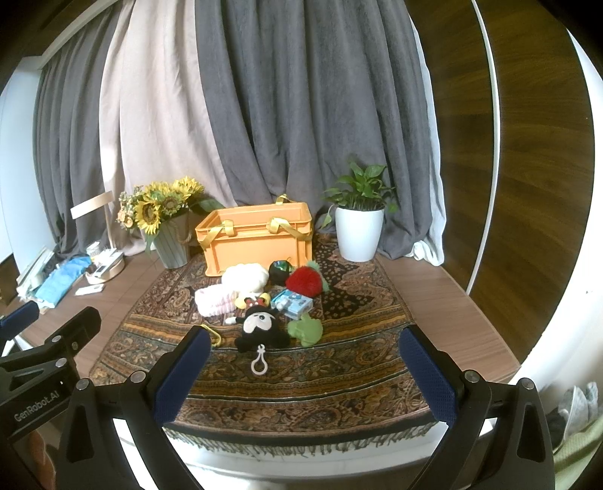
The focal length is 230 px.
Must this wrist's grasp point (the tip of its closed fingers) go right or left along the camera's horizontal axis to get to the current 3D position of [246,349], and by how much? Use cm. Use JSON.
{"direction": "left", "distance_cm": 10.4}

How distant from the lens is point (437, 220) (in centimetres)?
60.3

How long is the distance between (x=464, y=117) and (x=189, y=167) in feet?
2.727

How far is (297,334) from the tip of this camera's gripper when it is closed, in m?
0.278

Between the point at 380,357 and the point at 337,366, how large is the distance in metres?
0.075

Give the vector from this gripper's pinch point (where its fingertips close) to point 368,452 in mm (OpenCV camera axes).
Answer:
(77, 214, 82)

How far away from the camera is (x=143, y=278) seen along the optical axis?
599 millimetres

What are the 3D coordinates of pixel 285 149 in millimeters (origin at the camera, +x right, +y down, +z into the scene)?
(-73, -350, 698)

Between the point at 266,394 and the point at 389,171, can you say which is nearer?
the point at 266,394

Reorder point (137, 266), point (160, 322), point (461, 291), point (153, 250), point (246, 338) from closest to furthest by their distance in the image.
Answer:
1. point (246, 338)
2. point (160, 322)
3. point (461, 291)
4. point (137, 266)
5. point (153, 250)

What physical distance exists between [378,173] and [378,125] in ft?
0.472

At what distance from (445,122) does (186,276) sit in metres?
0.864

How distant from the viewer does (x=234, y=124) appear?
586 millimetres

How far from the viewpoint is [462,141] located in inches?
17.22

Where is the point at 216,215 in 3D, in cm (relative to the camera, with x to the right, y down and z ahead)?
(-28.4, -13.0, 67.4)

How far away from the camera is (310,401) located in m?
0.290

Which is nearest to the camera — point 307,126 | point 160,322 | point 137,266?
point 160,322

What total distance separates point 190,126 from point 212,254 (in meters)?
0.444

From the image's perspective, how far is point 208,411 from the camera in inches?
10.51

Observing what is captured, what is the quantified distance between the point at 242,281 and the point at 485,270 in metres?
0.552

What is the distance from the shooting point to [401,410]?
0.261 meters

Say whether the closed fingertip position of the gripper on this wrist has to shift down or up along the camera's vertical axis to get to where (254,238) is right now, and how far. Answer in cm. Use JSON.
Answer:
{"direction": "up", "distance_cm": 8.4}

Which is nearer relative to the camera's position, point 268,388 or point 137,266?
point 268,388

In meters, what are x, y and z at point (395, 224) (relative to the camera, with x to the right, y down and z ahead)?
(0.261, -0.097, 0.650)

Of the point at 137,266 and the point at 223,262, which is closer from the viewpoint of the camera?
the point at 223,262

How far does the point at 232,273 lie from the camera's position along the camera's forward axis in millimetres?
499

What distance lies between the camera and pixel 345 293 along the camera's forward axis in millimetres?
529
